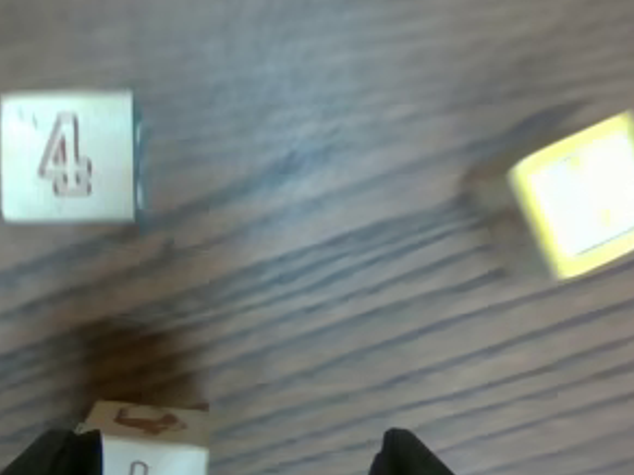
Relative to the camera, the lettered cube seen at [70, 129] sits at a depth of 6.4 inches.
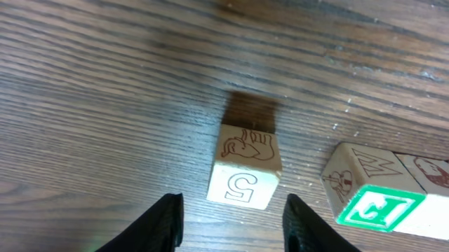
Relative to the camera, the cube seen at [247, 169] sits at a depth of 3.9 inches.
